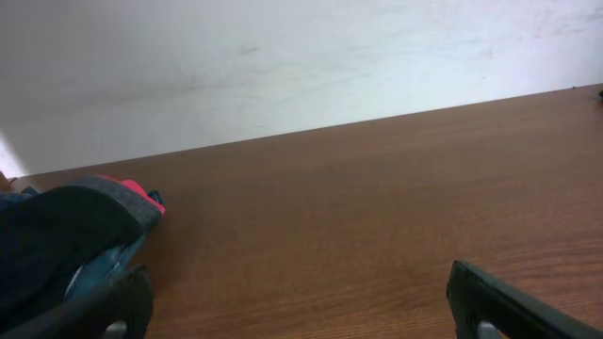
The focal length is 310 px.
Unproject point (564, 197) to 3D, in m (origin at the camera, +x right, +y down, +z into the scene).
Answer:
(0.308, 0.031, 0.356)

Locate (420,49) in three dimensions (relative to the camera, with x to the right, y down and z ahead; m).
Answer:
(0.220, -0.226, 0.569)

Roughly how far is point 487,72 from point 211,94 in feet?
1.77

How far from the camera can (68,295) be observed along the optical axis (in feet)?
0.88

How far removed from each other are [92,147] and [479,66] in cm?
78.4

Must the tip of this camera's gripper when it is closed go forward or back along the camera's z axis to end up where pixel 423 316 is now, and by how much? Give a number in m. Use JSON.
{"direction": "forward", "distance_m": 0.159}

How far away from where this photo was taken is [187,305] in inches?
11.71

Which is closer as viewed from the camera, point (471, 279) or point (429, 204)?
point (471, 279)

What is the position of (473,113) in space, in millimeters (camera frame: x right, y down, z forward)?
(331, -111, 589)

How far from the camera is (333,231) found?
14.22 inches

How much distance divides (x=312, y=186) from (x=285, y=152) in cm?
13.1

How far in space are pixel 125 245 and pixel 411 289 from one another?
308 mm

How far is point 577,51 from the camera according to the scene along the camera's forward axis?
0.59 metres

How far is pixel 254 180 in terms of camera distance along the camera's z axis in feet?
1.60

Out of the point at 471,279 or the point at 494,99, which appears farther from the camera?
the point at 494,99

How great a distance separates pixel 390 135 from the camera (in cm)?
55.9

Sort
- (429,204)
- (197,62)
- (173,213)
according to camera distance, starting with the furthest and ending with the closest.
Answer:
(197,62)
(173,213)
(429,204)

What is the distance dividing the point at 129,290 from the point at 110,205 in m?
0.30

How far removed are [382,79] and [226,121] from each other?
317 mm

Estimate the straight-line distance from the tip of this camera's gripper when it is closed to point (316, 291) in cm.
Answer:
21.2

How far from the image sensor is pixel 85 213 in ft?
1.05

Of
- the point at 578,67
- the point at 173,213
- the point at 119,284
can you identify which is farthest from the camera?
the point at 578,67

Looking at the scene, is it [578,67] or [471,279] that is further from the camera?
[578,67]

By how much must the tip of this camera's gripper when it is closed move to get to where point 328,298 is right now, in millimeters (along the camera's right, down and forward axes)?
(25, 85, 187)

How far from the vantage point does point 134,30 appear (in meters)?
0.52

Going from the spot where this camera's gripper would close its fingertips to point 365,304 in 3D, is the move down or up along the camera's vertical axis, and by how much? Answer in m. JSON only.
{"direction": "down", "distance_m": 0.086}

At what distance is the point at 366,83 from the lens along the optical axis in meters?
0.59
